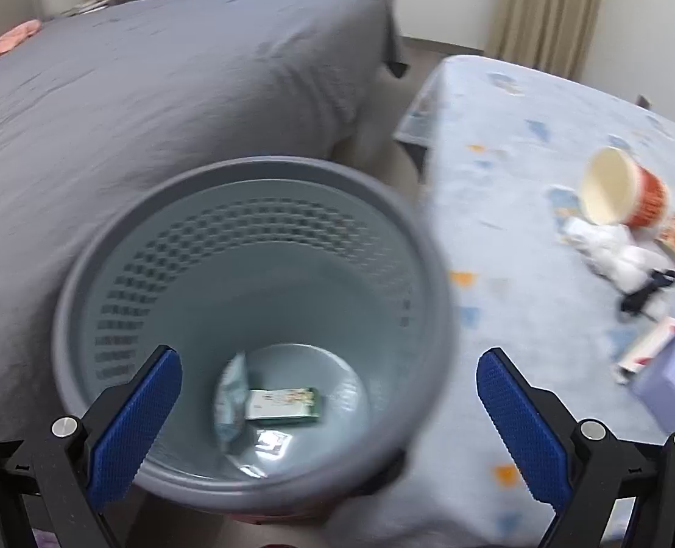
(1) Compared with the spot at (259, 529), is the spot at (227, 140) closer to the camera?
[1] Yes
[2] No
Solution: 1
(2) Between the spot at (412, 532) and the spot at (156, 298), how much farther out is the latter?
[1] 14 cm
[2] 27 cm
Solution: 1
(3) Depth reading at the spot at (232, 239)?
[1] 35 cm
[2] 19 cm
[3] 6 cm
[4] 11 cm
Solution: 1
